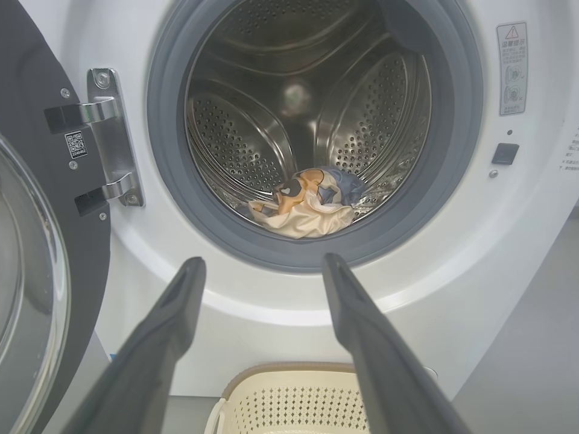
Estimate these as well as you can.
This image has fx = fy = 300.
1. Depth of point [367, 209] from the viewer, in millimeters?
420 millimeters from the camera.
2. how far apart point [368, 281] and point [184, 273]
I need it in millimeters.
It comes to 342 millimeters.
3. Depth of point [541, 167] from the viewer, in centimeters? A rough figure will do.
Estimated at 31 centimeters.
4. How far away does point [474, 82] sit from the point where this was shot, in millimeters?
Roughly 285 millimeters.
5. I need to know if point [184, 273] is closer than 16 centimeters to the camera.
Yes
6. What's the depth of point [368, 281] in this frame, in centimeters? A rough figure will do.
The camera is 40 centimeters from point [368, 281].
